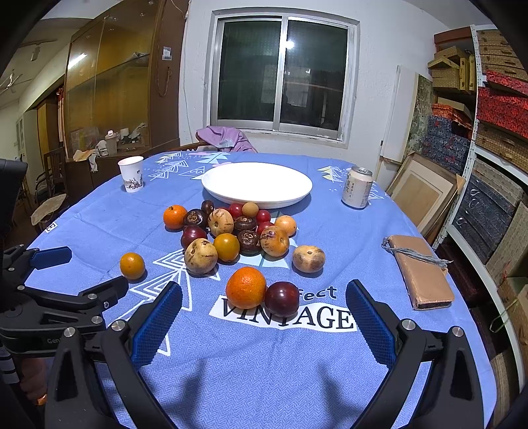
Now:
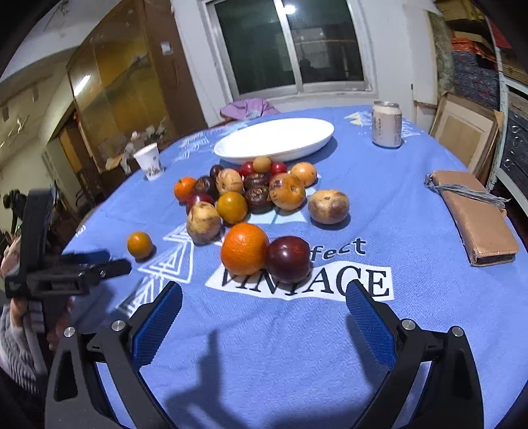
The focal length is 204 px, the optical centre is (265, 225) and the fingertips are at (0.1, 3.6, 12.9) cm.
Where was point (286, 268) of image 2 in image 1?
[282, 306]
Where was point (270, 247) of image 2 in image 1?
[269, 289]
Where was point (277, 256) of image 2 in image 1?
[276, 296]
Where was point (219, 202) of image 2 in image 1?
[216, 240]
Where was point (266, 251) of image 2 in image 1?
[265, 291]
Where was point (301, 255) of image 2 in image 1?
[295, 297]
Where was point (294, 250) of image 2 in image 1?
[290, 294]
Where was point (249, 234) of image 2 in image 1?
[255, 277]
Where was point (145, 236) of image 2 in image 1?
[139, 258]
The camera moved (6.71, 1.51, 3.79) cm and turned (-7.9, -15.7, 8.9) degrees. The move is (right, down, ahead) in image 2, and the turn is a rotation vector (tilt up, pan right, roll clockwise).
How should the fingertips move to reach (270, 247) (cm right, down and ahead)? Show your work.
Match in image 1: (269, 289)
Lens distortion: small
With the camera's turn undone = (269, 289) rotated by (7.9, 15.7, -8.9) degrees = (334, 256)
Parallax in x = 334 - 270 = 64 px
Pixels from centre = 334 - 265 = 69 px
Depth = (focal length * move right - pixels from centre * move ahead) / parallax = (204 * 6.71 - 69 * 3.79) / 64 = (1368.84 - 261.51) / 64 = 1107.33 / 64 = 17.3 cm
Right of the camera = (x - centre x) * depth / focal length = (270 - 265) * 17.3 / 204 = 0.4 cm
Down from the camera = (y - centre y) * depth / focal length = (247 - 225) * 17.3 / 204 = 1.9 cm
Offset = (right, down, depth) - fingertips = (0.4, 1.9, 17.3) - (0.1, 3.6, 12.9) = (0.3, -1.7, 4.4) cm
Between the fingers? no
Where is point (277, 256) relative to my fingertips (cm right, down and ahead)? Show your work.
Match in image 1: (276, 296)
Lens distortion: small
With the camera's turn undone = (276, 296) rotated by (7.9, 15.7, -8.9) degrees = (342, 262)
Parallax in x = 342 - 277 = 65 px
Pixels from centre = 342 - 265 = 77 px
Depth = (focal length * move right - pixels from centre * move ahead) / parallax = (204 * 6.71 - 77 * 3.79) / 65 = (1368.84 - 291.83) / 65 = 1077.01 / 65 = 16.6 cm
Right of the camera = (x - centre x) * depth / focal length = (277 - 265) * 16.6 / 204 = 1.0 cm
Down from the camera = (y - centre y) * depth / focal length = (256 - 225) * 16.6 / 204 = 2.5 cm
Offset = (right, down, depth) - fingertips = (1.0, 2.5, 16.6) - (0.1, 3.6, 12.9) = (0.9, -1.1, 3.7) cm
Between the fingers? no
